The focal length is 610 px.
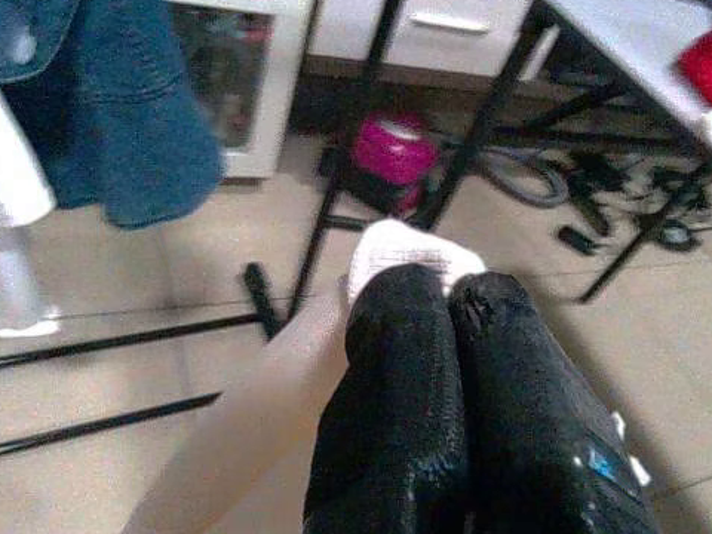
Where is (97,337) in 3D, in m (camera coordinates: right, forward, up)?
(-0.396, 0.953, -0.108)

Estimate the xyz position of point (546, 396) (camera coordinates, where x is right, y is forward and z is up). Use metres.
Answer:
(0.020, 0.062, -0.014)

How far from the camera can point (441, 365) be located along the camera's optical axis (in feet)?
0.220

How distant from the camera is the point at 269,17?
1055 millimetres

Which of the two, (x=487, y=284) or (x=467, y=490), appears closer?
(x=467, y=490)

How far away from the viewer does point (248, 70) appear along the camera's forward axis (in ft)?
3.748

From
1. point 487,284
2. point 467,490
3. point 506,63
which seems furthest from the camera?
point 506,63

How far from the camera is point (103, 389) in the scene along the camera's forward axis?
88.5 centimetres

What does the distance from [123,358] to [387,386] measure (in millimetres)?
929

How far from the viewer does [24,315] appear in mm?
850

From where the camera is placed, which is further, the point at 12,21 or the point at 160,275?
the point at 160,275

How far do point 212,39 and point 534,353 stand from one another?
1112mm

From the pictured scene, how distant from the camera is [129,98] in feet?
1.589

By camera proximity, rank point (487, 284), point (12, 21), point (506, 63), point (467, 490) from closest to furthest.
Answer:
point (467, 490) < point (487, 284) < point (12, 21) < point (506, 63)

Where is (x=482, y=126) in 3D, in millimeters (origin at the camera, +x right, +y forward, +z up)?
(178, 830, 197)

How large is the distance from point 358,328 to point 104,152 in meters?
0.499

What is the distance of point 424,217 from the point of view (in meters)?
0.975

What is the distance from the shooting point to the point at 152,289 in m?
1.028

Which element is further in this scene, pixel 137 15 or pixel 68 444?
pixel 68 444

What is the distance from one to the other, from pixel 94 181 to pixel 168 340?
43.5cm

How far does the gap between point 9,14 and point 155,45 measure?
97 millimetres

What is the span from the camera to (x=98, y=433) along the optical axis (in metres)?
0.844

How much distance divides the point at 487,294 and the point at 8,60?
476mm
